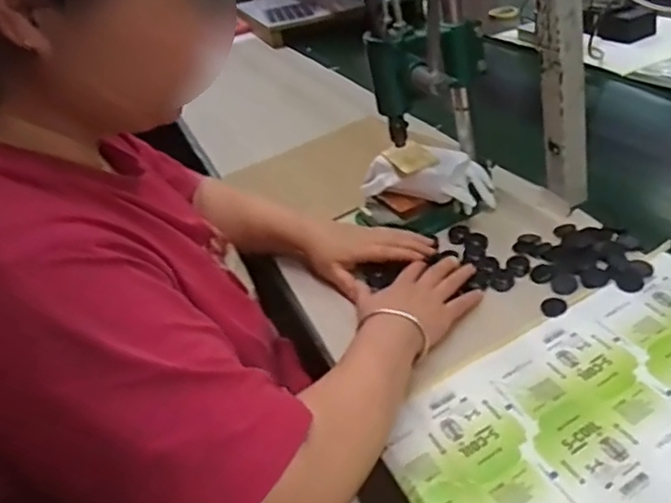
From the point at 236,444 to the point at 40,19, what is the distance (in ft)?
1.05

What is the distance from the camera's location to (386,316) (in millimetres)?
632

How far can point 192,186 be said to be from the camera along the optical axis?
0.87 meters

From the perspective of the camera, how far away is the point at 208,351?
0.48 meters

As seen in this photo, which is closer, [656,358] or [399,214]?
[656,358]

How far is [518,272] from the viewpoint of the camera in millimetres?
729

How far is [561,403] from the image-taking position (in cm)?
56.3

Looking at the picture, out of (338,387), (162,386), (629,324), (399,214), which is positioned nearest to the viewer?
(162,386)

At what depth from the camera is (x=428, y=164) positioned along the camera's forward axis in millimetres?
835

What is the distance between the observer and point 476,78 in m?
0.83

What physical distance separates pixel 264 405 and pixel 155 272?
0.404 ft

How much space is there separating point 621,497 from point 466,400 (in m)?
0.17

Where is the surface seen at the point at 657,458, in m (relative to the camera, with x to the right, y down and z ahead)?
(0.265, 0.172, 0.488)

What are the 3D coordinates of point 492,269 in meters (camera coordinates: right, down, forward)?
(0.191, 0.022, 0.745)

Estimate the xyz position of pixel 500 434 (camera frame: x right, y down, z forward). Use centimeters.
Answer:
(14.9, 16.3, 55.6)

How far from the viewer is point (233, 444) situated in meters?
0.46

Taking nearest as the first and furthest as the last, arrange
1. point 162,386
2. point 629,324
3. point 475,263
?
point 162,386
point 629,324
point 475,263

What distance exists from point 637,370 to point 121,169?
1.728 ft

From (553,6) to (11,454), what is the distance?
2.110 feet

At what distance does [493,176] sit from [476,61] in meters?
0.18

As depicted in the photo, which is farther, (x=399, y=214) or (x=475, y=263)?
(x=399, y=214)

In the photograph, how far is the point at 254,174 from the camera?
4.024 feet
